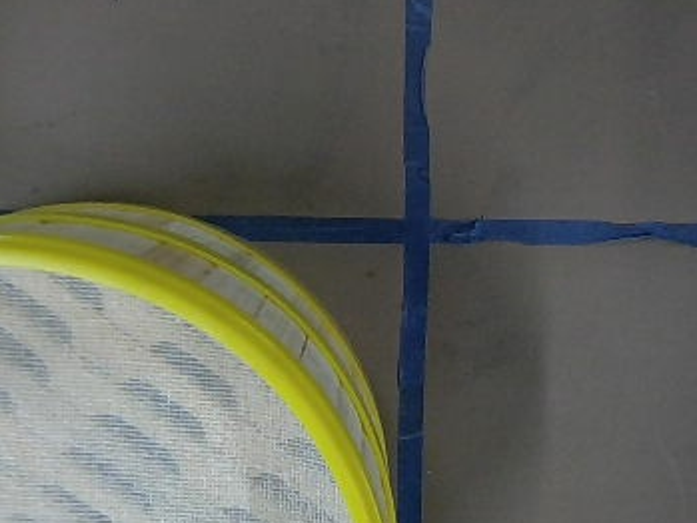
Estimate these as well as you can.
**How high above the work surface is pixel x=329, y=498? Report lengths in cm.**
Its height is 9.5 centimetres.

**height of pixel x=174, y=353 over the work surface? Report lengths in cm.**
Its height is 8.8 centimetres.

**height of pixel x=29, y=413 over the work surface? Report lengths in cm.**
Its height is 8.6 centimetres.

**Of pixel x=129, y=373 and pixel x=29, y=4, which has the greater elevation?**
It's pixel x=129, y=373.

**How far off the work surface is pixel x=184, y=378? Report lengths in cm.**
It's 8.8 centimetres up.

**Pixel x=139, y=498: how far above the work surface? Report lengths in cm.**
It's 8.6 centimetres up.

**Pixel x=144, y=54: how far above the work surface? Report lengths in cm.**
It's 0.0 centimetres up.

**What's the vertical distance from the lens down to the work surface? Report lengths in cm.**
It's 36.4 centimetres up.

